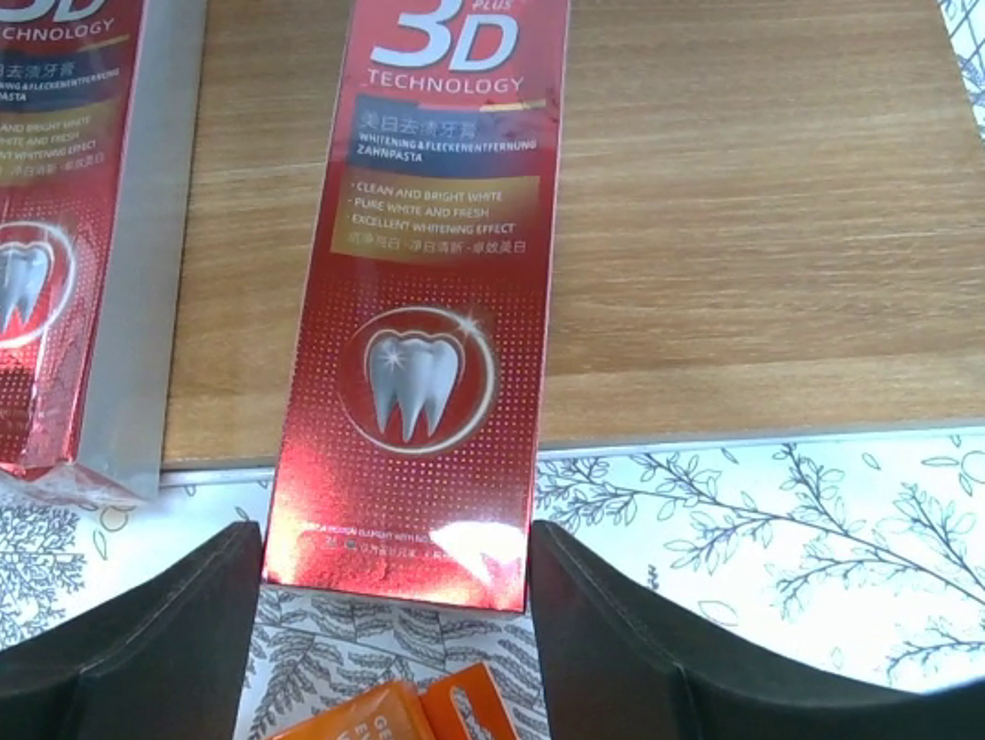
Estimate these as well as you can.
Can you see if the carton at (8, 239) is left of the fingertips? Write 1 for yes and 0 for no.
1
What is the depth gap between the gripper fingertips and the carton at (8, 239), along the approach direction only?
0.071 metres from the fingertips.
